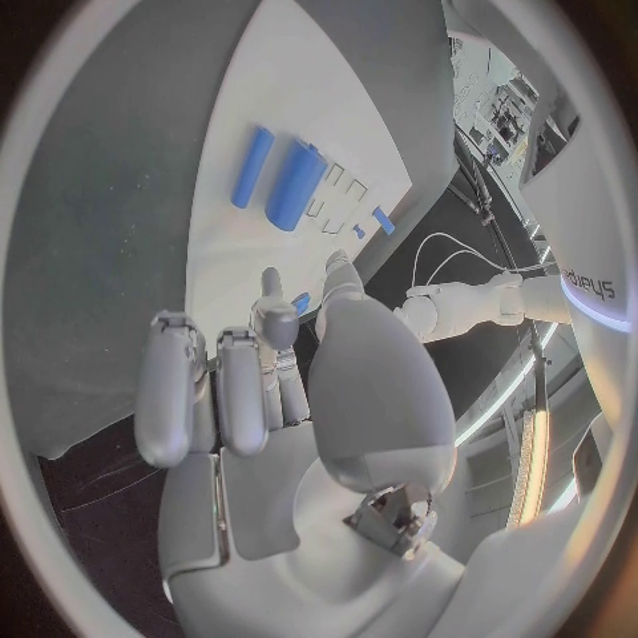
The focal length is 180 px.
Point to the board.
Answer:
(307, 80)

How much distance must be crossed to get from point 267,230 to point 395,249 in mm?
682

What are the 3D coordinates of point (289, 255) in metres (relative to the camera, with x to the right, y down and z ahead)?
(-0.032, -0.069, 0.242)

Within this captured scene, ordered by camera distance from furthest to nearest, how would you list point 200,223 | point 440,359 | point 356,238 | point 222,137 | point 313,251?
point 440,359, point 356,238, point 313,251, point 200,223, point 222,137

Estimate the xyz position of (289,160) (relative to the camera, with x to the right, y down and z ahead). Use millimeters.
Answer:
(-18, -99, 119)

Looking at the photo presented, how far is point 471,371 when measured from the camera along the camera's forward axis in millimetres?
728

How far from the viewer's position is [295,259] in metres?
0.261

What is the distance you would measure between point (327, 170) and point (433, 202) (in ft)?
2.102

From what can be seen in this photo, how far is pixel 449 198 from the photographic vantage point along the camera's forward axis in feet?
1.830

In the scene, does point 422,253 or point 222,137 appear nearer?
point 222,137

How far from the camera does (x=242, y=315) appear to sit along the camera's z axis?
271 millimetres

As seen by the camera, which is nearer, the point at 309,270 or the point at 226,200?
the point at 226,200

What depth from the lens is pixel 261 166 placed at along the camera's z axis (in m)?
0.108

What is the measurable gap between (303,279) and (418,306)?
0.271m

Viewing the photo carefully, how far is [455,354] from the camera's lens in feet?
2.508

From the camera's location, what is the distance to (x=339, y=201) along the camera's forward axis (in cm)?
19.2

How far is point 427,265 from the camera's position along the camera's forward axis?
2.160ft

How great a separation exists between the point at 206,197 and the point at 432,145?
0.387 meters
